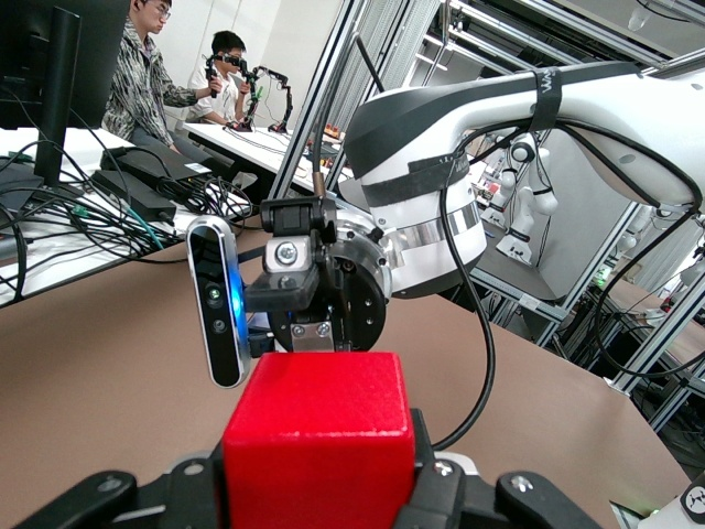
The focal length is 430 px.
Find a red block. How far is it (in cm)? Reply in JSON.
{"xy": [320, 434], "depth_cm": 11.2}
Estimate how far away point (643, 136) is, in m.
0.358
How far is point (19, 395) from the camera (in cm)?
43.4
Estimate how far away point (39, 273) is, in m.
0.611
